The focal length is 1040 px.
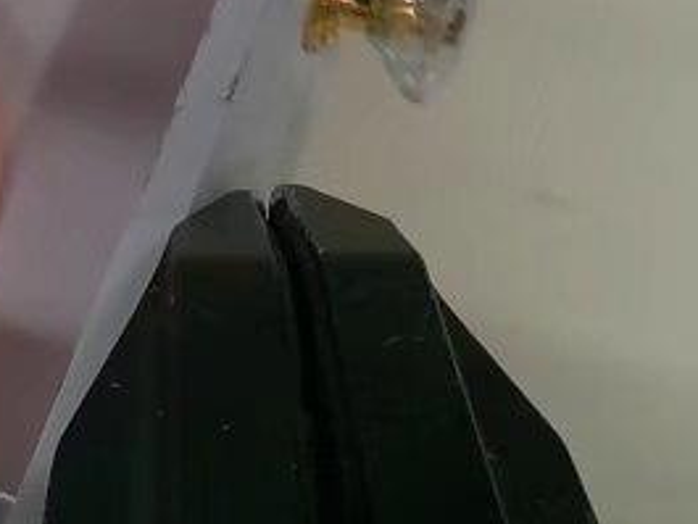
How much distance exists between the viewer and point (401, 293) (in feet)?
0.240

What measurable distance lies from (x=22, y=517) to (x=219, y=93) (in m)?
0.038

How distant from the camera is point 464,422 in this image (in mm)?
66

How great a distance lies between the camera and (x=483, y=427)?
0.218ft

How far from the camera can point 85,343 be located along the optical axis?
0.261 feet

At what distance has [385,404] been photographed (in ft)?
0.215

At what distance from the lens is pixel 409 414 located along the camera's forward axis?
65 mm

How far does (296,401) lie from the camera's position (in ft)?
0.212

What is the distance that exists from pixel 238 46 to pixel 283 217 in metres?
0.016

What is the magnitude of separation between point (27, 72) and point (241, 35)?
45 millimetres

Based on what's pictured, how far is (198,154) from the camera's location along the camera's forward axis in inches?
3.38

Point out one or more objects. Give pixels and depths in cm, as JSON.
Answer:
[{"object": "crystal knob", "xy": [414, 11], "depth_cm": 11.7}]

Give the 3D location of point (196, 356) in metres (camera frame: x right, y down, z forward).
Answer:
(-0.010, 0.006, 0.066)

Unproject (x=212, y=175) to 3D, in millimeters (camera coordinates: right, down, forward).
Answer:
(-12, -7, 88)

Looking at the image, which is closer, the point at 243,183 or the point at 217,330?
the point at 217,330
